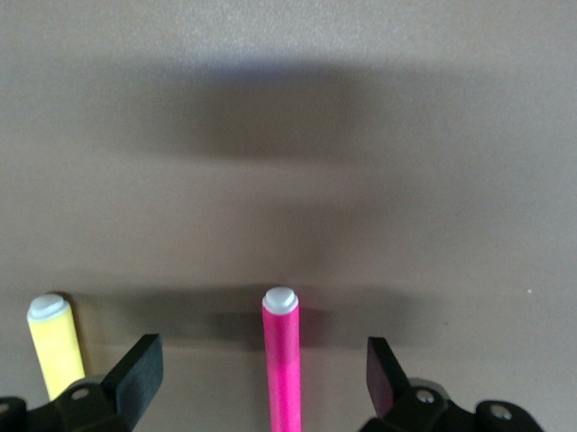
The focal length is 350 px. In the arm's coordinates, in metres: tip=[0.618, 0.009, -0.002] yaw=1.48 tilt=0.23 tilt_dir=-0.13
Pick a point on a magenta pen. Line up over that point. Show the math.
Magenta pen: at (281, 301)
Going straight down, the gripper lands at: (267, 344)
Error right in the picture ≈ 0.008 m
Error up in the picture ≈ 0.028 m
Picture right, in the arm's axes = (cos(yaw), sin(yaw)) = (cos(1.48), sin(1.48)) = (0.091, 0.996)
Picture up, in the arm's axes = (-sin(yaw), cos(yaw)) = (-0.996, 0.091)
Move = error right × picture right + error up × picture up = 0.008 × (0.091, 0.996) + 0.028 × (-0.996, 0.091) = (-0.027, 0.011) m
Target = tip + move = (0.618, 0.009) + (-0.027, 0.011) = (0.591, 0.020) m
Distance to move = √((-0.027)² + 0.011²) = 0.029 m
Lined up already (within 0.02 m)? 0.029 ≥ 0.02, so no
